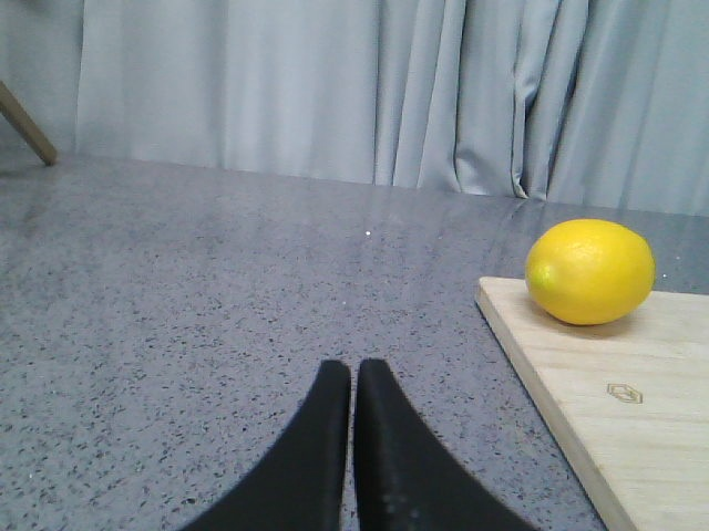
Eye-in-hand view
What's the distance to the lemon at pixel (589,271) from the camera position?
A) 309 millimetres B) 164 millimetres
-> A
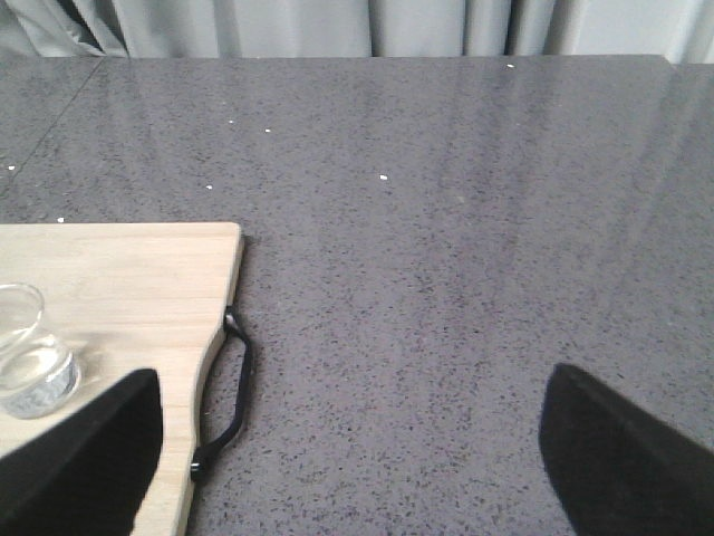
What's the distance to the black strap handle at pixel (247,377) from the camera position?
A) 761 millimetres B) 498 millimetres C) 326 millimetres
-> C
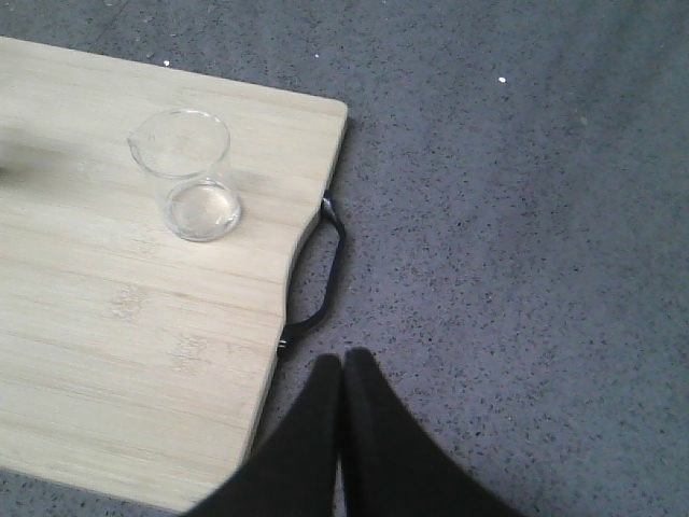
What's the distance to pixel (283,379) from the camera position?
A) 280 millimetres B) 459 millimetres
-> A
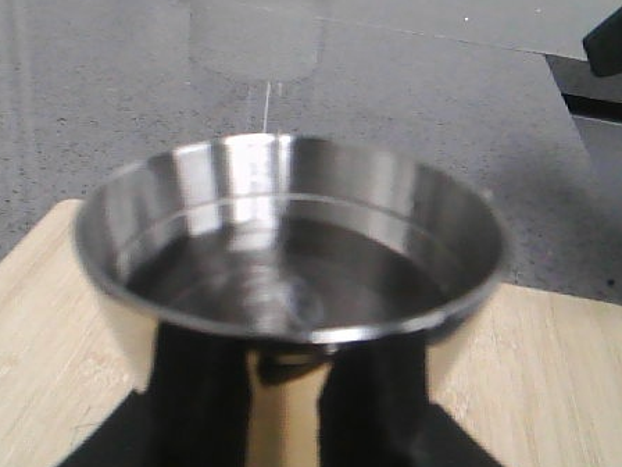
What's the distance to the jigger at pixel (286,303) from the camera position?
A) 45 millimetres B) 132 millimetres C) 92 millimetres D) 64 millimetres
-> C
